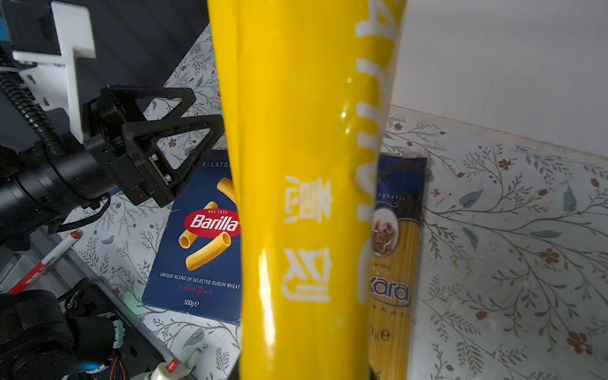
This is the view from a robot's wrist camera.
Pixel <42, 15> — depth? approximately 172 mm
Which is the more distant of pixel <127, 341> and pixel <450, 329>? pixel <127, 341>
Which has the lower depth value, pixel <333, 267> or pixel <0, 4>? pixel <333, 267>
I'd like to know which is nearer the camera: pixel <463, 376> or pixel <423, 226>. pixel <463, 376>
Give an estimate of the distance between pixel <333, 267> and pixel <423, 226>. approximately 301 mm
